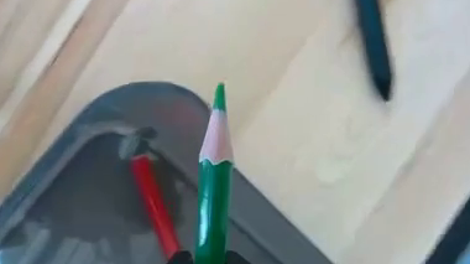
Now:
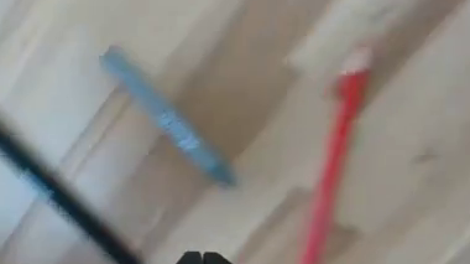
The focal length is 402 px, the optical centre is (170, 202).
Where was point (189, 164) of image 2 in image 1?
out of view
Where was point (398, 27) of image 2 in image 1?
out of view
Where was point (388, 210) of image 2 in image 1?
out of view
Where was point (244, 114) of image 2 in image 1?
out of view
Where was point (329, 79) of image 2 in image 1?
out of view
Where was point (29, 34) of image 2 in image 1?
out of view
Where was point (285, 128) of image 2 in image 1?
out of view
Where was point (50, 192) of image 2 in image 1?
out of view
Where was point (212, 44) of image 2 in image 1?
out of view
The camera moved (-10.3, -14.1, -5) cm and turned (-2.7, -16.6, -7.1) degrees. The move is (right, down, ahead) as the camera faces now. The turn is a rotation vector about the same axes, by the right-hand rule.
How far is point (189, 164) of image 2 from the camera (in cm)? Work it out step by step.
Match in image 1: out of view, so can't triangulate
Estimated depth: about 19.6 cm
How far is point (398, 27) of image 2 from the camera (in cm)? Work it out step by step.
Match in image 1: out of view, so can't triangulate
Estimated depth: about 17.8 cm
